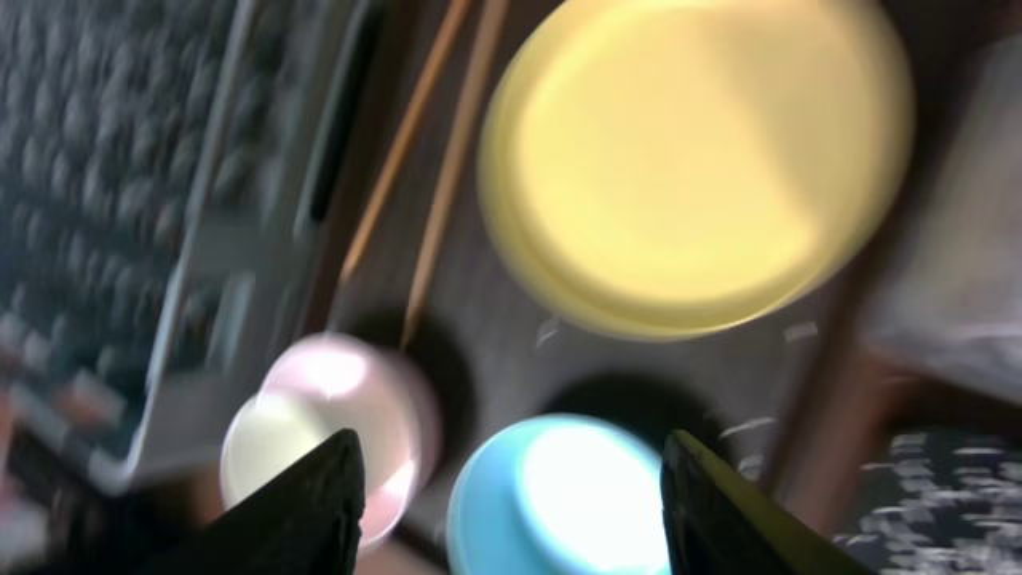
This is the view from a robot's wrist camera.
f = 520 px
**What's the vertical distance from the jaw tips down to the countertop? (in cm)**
roughly 18.6 cm

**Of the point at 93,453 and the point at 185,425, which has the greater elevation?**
the point at 93,453

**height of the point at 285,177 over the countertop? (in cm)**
roughly 4.3 cm

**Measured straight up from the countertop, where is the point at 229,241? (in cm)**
roughly 6.8 cm

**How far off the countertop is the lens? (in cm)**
roughly 27.4 cm

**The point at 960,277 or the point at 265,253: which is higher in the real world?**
the point at 265,253

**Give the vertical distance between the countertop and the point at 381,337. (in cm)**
roughly 0.0 cm

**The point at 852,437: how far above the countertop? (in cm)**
roughly 0.0 cm

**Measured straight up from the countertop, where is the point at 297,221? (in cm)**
roughly 2.7 cm

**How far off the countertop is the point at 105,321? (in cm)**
roughly 2.8 cm

